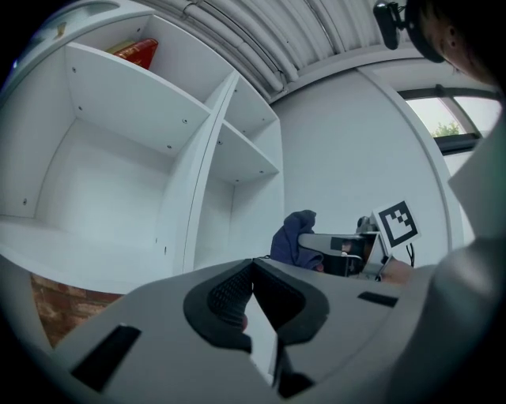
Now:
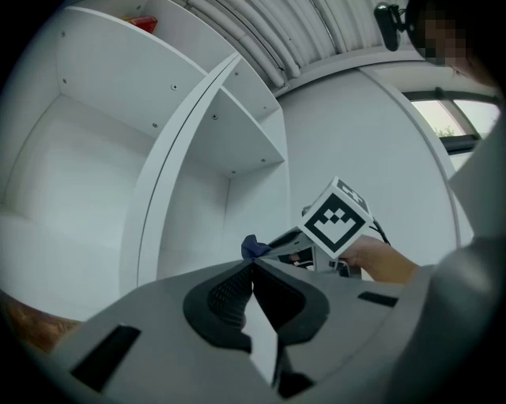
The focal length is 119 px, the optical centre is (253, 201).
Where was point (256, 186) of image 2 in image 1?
[256, 194]
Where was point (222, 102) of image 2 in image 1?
[225, 132]
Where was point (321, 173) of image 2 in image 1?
[317, 176]
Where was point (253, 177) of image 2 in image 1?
[253, 186]
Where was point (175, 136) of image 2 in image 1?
[197, 175]
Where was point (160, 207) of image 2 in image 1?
[194, 222]
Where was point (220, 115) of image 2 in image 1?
[224, 141]
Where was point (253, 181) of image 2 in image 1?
[253, 189]
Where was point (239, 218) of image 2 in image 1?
[243, 221]
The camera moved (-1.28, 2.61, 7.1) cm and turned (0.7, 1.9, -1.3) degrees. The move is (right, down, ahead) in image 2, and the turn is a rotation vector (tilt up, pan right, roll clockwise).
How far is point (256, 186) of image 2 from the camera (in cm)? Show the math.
Same point in image 1: (256, 194)
Lens distortion: small
With the camera's turn undone = (256, 194) rotated by (-0.7, -1.9, 1.3) degrees = (252, 195)
Disparity in y = 195 - 186 = 9 px, too small to triangulate
Estimated depth ~ 38.9 cm
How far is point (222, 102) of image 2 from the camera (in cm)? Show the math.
Same point in image 1: (225, 132)
Lens distortion: too large to triangulate
Estimated depth ~ 18.3 cm
